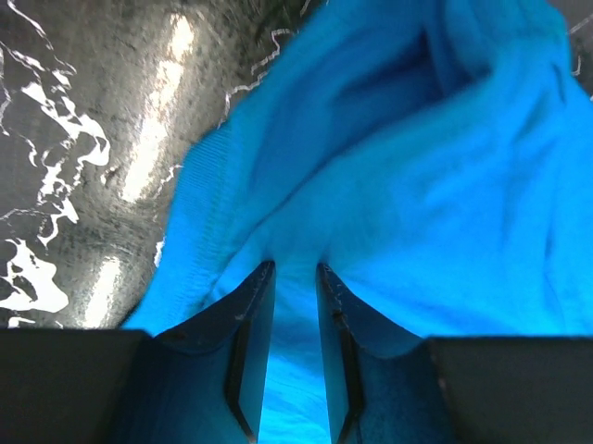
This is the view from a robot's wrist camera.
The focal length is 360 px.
Report the distance the turquoise cloth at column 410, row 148 lies ahead of the fingertips along the gripper's heading. Give it in centimeters.
Answer:
Approximately 1.6 centimeters.
For the turquoise cloth, what's the left/right correction for the gripper (centimeters)?
Answer:
Looks like 3.9 centimeters to the right.
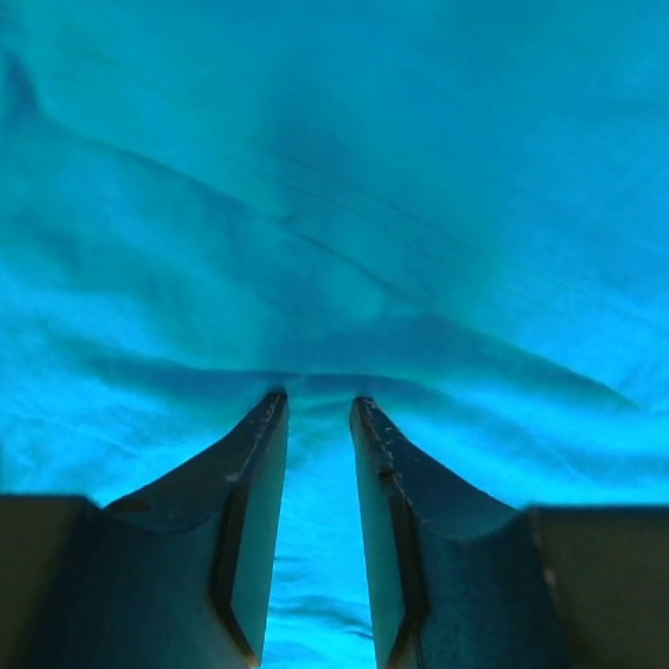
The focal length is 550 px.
Report the distance the cloth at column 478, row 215 lies ahead of the fingertips along the gripper's heading. Give it in centimeters.
Answer:
Approximately 1.6 centimeters.
For the cloth, what's the left/right correction for the gripper (centimeters)?
Answer:
Looks like 3.6 centimeters to the right.
